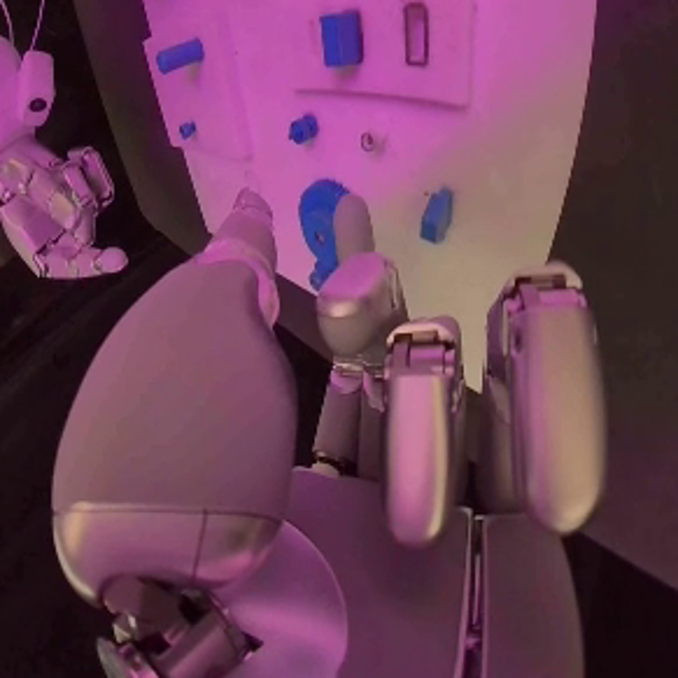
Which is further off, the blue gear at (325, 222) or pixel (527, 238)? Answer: The blue gear at (325, 222)
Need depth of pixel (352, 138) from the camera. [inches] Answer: 7.2 inches
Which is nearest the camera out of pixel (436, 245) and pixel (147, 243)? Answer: Pixel (436, 245)
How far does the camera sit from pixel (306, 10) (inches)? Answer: 5.4 inches
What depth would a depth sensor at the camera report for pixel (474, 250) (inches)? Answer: 6.9 inches
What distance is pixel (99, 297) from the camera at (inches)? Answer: 37.1 inches
